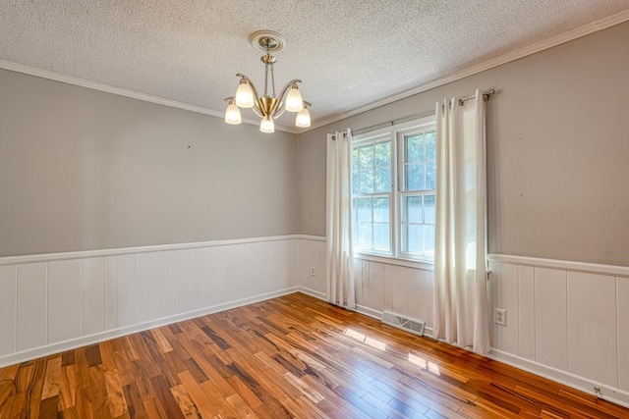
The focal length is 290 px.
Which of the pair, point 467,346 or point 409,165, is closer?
point 467,346

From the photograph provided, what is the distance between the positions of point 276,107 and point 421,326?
2546mm

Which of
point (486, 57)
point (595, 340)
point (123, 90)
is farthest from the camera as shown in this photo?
point (123, 90)

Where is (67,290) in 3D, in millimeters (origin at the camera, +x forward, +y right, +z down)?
(2727, -2336, 771)

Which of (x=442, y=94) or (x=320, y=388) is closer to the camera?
(x=320, y=388)

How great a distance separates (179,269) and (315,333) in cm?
177

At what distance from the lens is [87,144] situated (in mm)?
2863

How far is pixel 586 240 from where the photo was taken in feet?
6.81

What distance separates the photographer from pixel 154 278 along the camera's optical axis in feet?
10.7

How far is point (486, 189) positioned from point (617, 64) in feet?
3.73

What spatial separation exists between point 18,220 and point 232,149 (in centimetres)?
221

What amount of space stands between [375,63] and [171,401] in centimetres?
307

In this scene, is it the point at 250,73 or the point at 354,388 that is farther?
the point at 250,73

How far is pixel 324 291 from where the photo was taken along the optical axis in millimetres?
4125

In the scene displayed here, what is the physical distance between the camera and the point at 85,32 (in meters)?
2.07

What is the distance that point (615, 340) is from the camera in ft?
6.41

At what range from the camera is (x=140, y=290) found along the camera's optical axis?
10.3ft

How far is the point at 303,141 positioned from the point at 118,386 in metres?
3.62

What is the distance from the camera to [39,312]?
8.53 ft

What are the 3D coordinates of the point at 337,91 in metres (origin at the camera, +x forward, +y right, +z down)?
(3.16, 0.25, -1.29)

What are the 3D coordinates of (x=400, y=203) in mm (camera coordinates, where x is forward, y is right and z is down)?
(3270, 974, -67)

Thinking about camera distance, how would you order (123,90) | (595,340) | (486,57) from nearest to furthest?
(595,340) < (486,57) < (123,90)

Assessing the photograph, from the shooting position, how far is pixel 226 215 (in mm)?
3832
